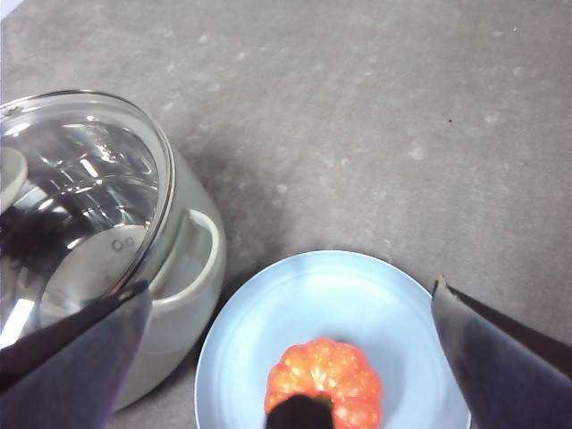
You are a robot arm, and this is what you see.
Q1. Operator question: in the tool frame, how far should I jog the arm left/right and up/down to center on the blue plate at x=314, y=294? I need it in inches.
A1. Shift 0.7 inches to the right and 4.8 inches down.

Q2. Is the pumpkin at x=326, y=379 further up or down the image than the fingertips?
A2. The pumpkin at x=326, y=379 is further down in the image.

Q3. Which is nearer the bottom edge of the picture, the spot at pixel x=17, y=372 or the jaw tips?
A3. The spot at pixel x=17, y=372 is closer to the bottom edge than the jaw tips.

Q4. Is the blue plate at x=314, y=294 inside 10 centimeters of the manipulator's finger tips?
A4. Nope.

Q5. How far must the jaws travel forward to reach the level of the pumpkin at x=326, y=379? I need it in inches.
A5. Looks like 3.5 inches.

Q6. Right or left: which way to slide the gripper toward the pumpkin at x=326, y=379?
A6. Going by the photo, right.

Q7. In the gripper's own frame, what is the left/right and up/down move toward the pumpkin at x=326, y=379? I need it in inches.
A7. The sideways and vertical offset from the gripper's axis to the pumpkin at x=326, y=379 is 0.9 inches to the right and 4.8 inches down.

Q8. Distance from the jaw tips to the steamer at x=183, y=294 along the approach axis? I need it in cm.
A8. Estimated 9.2 centimeters.

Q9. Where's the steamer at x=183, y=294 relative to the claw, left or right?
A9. Left, I think.

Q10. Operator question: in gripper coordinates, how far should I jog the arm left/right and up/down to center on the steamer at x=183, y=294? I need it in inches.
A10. To line the gripper up with the steamer at x=183, y=294 in its own frame, it should move 2.6 inches to the left and 2.4 inches down.

